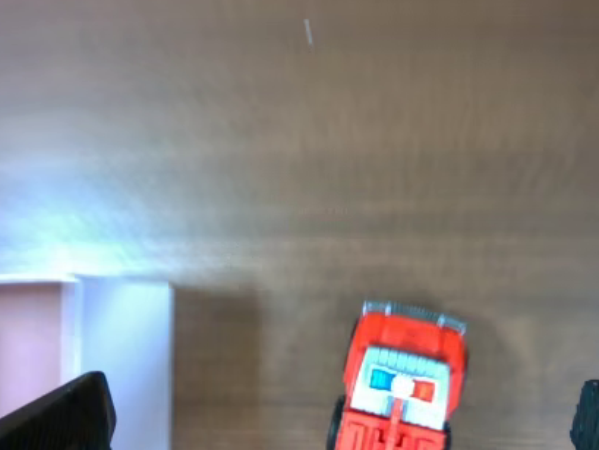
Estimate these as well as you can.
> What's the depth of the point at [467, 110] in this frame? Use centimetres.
It's about 28.4 centimetres away.
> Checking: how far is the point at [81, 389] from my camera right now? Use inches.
Its depth is about 3.5 inches.
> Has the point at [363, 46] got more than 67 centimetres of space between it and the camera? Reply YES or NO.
NO.
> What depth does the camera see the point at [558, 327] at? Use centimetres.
It's roughly 25.2 centimetres from the lens.
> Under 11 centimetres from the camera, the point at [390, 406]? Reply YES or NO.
NO.
